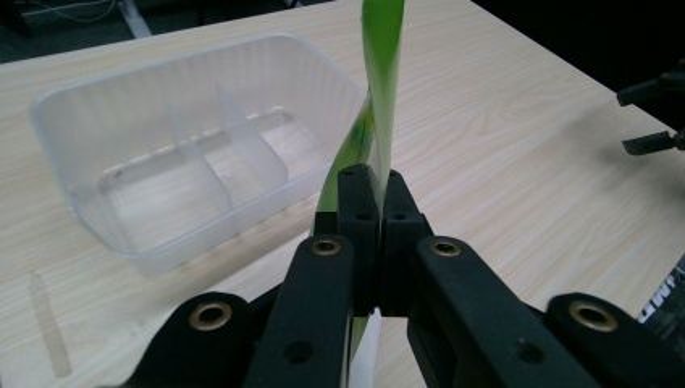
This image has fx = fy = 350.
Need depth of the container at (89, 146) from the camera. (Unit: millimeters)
304 millimeters

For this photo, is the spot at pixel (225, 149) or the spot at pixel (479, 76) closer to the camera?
the spot at pixel (225, 149)

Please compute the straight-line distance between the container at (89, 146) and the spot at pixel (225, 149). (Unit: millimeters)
118 millimeters

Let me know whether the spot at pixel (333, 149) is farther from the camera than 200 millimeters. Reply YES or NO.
YES

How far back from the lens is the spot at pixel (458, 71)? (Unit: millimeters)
529 millimeters

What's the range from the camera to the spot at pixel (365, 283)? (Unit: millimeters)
87 millimeters

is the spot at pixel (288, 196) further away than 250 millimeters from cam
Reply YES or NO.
YES

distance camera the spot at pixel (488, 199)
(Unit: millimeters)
386 millimeters

